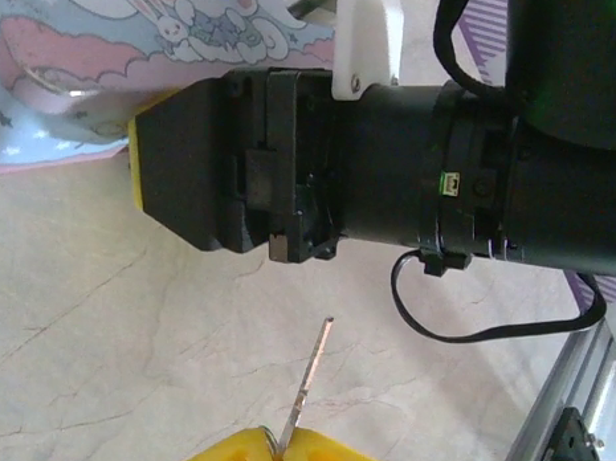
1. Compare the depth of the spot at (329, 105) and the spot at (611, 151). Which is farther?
spot at (329, 105)
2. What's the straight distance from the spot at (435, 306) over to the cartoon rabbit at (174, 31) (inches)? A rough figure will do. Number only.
12
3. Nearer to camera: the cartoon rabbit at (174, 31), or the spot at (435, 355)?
cartoon rabbit at (174, 31)
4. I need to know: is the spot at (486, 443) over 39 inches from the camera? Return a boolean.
false
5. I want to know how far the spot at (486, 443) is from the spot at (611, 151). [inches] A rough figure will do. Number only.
13
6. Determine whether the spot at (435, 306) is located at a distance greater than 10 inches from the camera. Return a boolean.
true
